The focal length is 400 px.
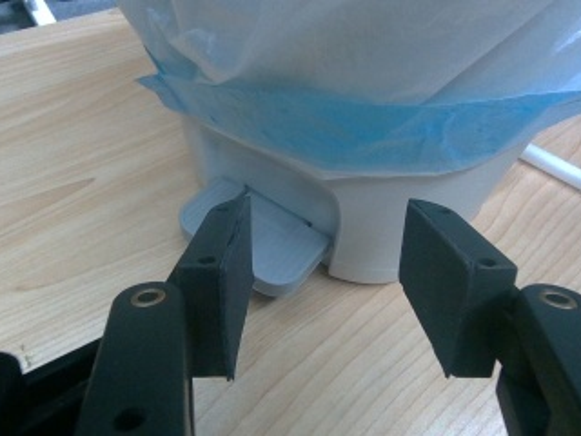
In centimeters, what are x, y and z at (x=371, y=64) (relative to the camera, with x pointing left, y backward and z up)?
(-2.2, -10.5, 4.1)

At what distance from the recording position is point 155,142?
0.258m

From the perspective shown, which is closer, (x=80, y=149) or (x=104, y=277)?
(x=104, y=277)

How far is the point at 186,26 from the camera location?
127 mm

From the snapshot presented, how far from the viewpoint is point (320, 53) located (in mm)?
107

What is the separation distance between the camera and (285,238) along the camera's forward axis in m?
0.183

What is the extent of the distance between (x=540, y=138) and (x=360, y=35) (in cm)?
24.8

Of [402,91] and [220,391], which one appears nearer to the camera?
[402,91]

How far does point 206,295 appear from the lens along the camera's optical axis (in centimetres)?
7.6

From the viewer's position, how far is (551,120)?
11.1 cm

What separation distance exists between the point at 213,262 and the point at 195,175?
0.174m

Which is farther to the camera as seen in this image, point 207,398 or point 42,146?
point 42,146

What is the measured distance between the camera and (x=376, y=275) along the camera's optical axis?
0.638 ft

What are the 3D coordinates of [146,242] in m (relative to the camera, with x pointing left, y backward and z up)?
(0.077, -0.211, -0.013)

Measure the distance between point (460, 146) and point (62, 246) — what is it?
7.73 inches

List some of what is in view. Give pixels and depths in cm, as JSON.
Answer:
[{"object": "grey foot pedal", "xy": [271, 242], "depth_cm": 18.2}]

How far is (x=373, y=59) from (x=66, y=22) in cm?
34.5

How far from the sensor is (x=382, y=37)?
0.098 metres
